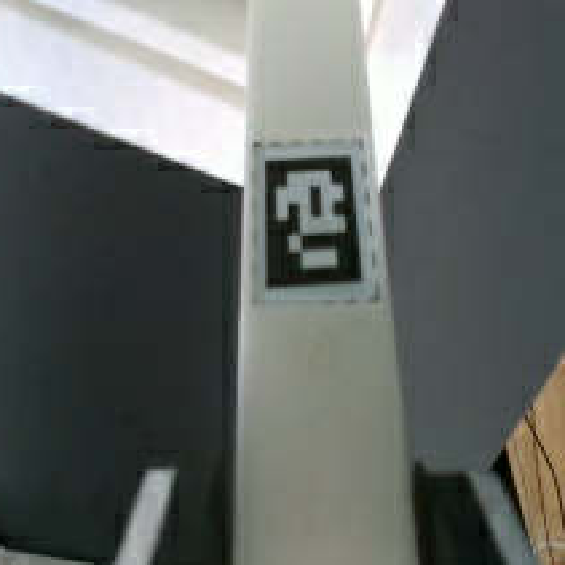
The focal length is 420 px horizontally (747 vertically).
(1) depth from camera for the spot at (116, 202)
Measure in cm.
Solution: Roughly 21.0 cm.
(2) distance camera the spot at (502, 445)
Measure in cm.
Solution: Roughly 31.4 cm from the viewpoint.
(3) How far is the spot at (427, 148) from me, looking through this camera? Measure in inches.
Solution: Somewhere near 8.0 in.
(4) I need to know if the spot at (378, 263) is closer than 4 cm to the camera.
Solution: no
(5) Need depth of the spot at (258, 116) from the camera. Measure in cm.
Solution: Roughly 8.7 cm.
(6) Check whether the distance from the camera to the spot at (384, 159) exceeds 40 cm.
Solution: no
